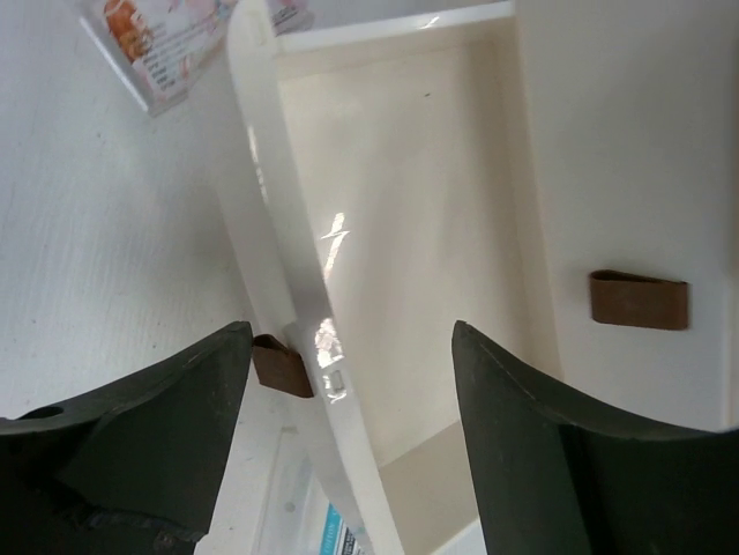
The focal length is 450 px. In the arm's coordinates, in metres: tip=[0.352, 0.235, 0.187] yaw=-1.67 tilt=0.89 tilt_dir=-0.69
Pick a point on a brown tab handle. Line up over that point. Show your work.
Brown tab handle: at (281, 364)
Spot straight below the gripper: (321, 321)
Error right in the image: about -0.007 m
Error up in the image: about -0.023 m
Image right, in the arm's axes = (cos(yaw), sin(yaw)) = (cos(-1.67), sin(-1.67)) = (-0.099, -0.995)
Image up, in the arm's axes = (-sin(yaw), cos(yaw)) = (0.995, -0.099)
Move = error right * image right + error up * image up = -0.007 * (-0.099, -0.995) + (-0.023) * (0.995, -0.099) = (-0.022, 0.009) m
New position = tip + move = (0.352, 0.235) + (-0.022, 0.009) = (0.330, 0.244) m
Distance to move = sqrt((-0.022)^2 + 0.009^2) = 0.024 m
Already lined up (within 0.02 m)? 0.024 >= 0.02, so no
